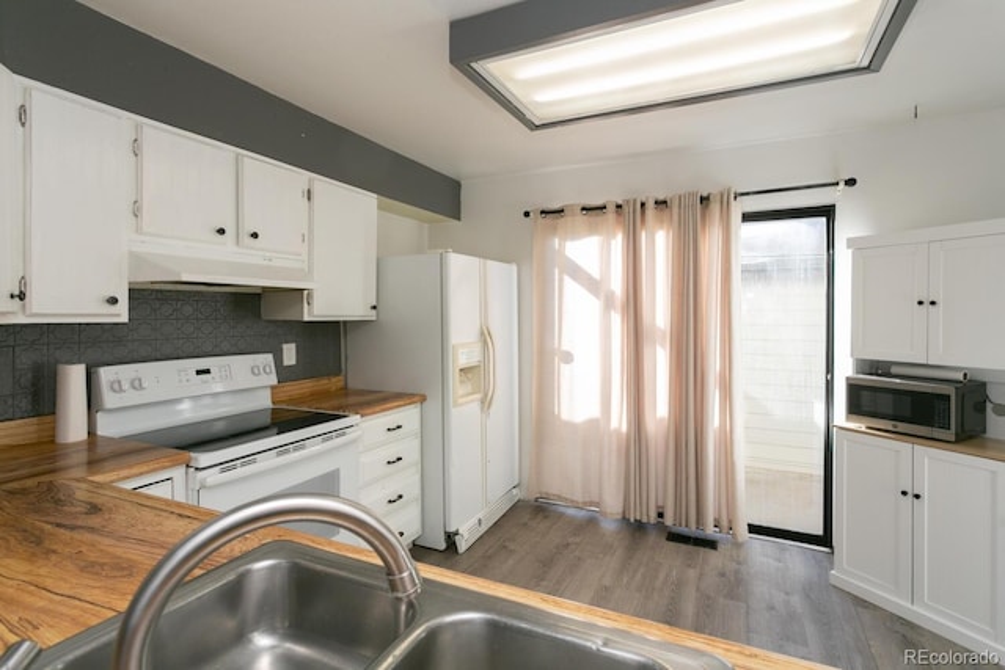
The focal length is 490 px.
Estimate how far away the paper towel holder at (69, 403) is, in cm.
182.8
